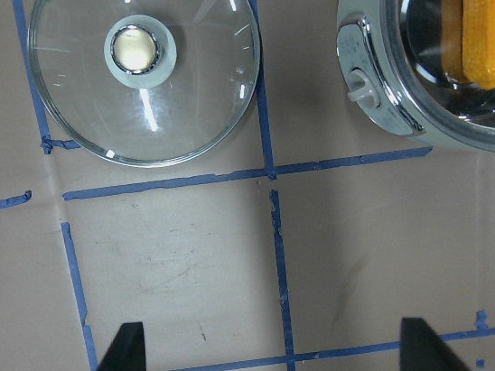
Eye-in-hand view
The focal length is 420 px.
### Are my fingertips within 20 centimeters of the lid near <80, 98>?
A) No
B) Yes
A)

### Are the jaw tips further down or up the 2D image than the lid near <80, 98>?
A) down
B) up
A)

